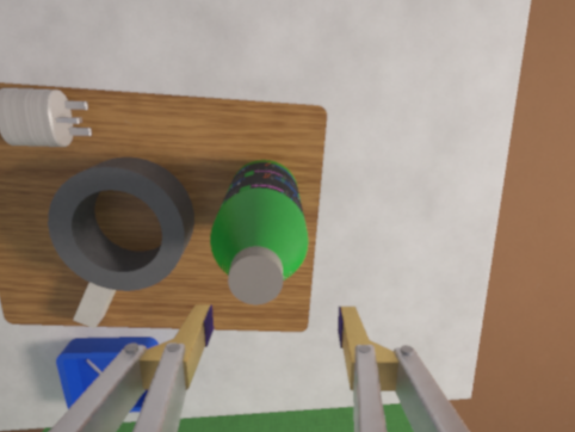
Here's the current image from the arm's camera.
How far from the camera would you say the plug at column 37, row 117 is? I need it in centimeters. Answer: 33.4
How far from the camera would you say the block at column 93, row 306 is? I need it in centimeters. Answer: 40.0
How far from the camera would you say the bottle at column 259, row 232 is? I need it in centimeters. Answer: 24.1
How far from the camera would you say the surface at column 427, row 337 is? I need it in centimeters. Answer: 45.3
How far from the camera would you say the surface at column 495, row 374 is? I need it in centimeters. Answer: 123.5
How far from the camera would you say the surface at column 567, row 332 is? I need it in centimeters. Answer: 119.3
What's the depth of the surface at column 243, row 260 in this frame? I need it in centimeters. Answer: 21.5
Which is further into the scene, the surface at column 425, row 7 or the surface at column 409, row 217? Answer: surface at column 409, row 217
